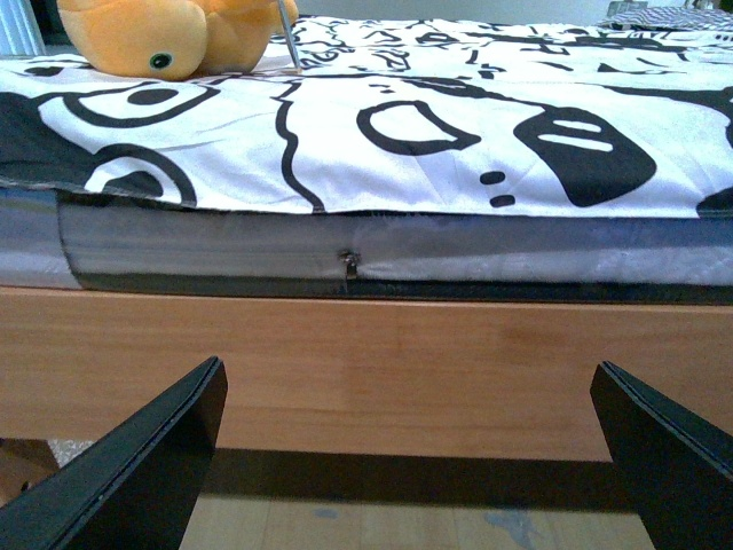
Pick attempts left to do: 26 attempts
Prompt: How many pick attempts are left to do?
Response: 26 attempts

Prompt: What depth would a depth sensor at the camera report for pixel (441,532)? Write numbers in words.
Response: Five hundred eighty-eight millimetres.

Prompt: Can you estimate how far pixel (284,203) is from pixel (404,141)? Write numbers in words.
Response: Seventy-eight millimetres.

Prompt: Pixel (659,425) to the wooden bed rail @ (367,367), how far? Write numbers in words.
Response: Two hundred fifty-three millimetres.

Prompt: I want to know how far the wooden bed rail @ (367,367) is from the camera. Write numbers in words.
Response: Three hundred twenty-four millimetres.

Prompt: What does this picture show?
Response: It shows the side of a wooden-framed bed with a black and white patterned cover and an orange plush toy on top, seen between two dark gripper fingers.

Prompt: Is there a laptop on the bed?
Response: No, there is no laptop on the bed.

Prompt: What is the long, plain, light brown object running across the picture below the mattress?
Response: A wooden bed rail

